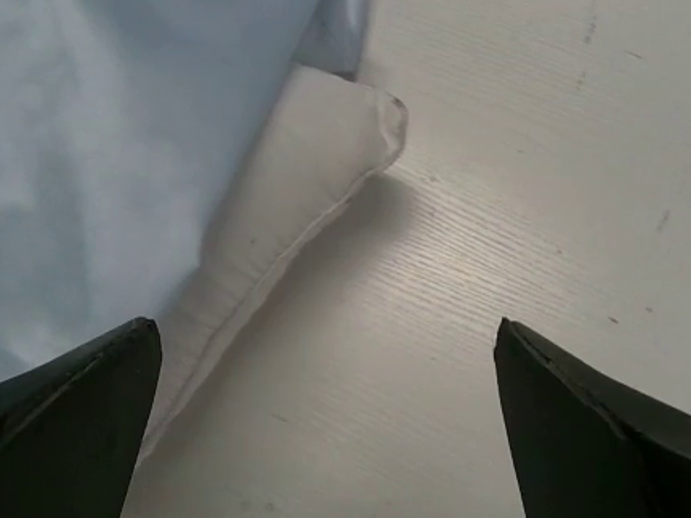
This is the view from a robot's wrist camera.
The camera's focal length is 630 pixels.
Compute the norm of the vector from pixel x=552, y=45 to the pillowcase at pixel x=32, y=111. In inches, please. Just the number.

12.4

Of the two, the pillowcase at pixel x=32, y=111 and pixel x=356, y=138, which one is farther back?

pixel x=356, y=138

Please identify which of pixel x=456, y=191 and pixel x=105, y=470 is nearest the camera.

pixel x=105, y=470

